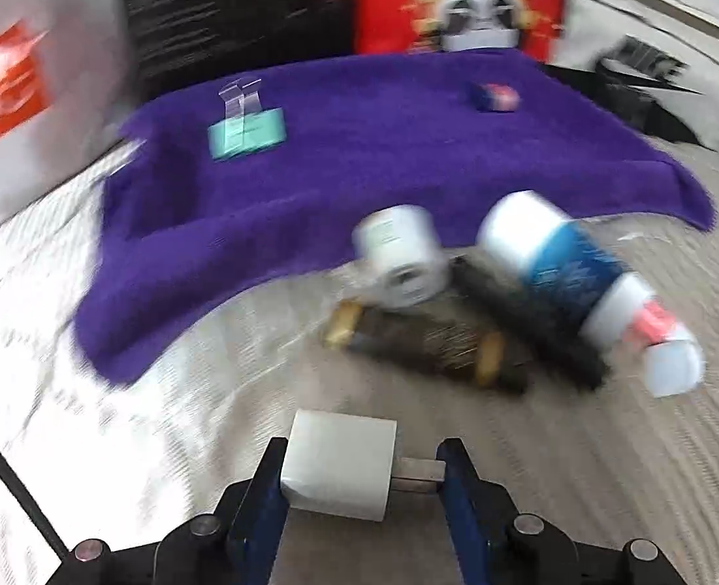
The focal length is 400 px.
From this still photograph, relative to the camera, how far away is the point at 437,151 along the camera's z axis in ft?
0.808

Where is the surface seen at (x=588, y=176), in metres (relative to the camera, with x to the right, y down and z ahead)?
(0.125, -0.068, 0.190)

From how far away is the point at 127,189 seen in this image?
17.1 cm

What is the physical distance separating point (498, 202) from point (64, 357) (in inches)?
8.72

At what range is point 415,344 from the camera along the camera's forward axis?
0.472 ft

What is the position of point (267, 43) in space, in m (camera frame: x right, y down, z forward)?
(-0.082, -0.228, 0.307)

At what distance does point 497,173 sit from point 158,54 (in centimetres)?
30.0

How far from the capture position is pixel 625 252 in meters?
0.196

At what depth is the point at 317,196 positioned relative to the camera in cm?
15.8

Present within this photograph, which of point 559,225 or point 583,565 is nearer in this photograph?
point 583,565

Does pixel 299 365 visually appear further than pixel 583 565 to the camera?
Yes

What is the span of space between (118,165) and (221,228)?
20.5cm

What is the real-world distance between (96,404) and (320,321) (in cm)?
10.3

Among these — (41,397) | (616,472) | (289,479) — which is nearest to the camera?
(289,479)

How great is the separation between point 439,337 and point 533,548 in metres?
0.091

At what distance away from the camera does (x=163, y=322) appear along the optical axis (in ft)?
0.506

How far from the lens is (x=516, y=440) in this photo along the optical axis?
0.127m

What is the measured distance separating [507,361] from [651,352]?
7.9 centimetres

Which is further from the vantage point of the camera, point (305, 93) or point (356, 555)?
point (305, 93)

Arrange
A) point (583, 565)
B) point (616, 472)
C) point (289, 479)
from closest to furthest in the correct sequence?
point (583, 565)
point (289, 479)
point (616, 472)

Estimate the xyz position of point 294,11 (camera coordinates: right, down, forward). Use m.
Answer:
(-0.057, -0.255, 0.293)

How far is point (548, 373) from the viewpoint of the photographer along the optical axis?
0.475 feet

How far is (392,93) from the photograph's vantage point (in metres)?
0.311
